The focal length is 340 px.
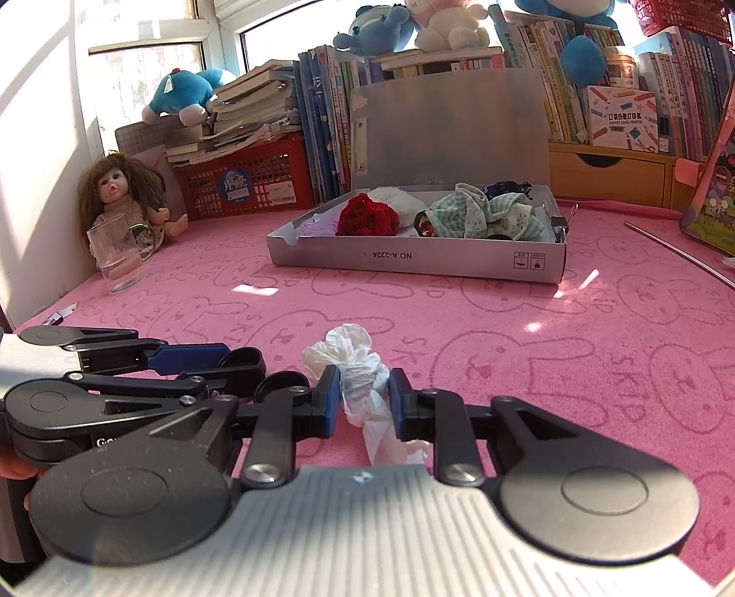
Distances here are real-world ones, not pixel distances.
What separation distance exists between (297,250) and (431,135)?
0.294 meters

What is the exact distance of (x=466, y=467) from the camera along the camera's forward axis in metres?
0.058

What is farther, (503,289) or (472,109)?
(472,109)

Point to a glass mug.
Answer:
(115,257)

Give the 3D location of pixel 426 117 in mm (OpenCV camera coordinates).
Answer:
(99, -272, 478)

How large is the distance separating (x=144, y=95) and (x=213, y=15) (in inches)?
13.84

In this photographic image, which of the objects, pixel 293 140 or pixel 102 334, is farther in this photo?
pixel 293 140

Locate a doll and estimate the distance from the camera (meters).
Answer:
[124,198], 0.526 meters

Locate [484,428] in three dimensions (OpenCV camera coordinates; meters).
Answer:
(0.033, 0.037, 0.084)

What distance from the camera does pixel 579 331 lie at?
0.198 metres

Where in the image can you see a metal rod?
[675, 253]

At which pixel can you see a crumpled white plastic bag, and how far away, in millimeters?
(354, 356), 151 millimeters

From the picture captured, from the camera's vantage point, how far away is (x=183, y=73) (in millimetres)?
551

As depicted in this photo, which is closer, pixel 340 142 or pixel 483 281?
pixel 483 281

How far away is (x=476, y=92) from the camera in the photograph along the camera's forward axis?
1.414 feet

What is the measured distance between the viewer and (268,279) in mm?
351

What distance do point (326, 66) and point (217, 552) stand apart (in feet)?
2.067

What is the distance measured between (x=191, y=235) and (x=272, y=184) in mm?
194

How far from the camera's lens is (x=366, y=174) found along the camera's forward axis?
53.6 cm

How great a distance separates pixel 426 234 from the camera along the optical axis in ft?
1.114

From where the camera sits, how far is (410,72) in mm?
480
